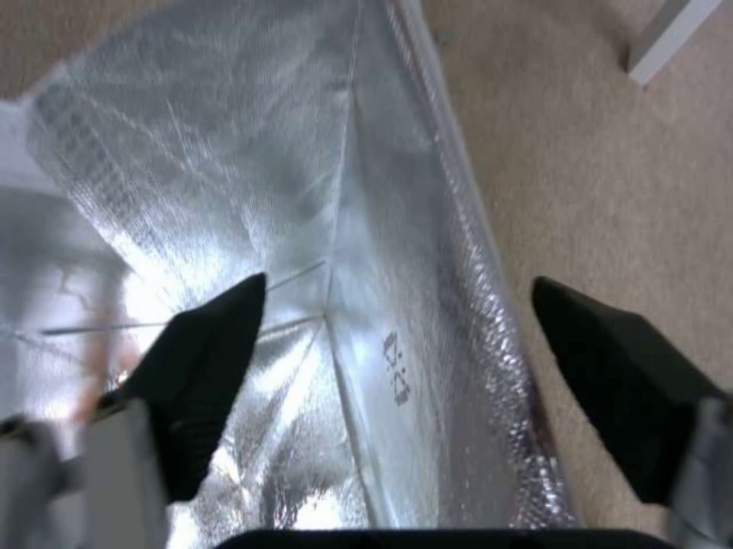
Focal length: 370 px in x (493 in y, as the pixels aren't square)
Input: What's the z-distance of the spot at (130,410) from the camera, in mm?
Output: 68 millimetres
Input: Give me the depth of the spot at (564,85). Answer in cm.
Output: 53 centimetres
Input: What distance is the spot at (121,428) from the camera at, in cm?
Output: 7 centimetres
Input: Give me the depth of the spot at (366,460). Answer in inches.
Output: 13 inches
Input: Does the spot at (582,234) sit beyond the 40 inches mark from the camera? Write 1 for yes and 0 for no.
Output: 0
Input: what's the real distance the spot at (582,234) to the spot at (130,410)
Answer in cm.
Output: 48 centimetres
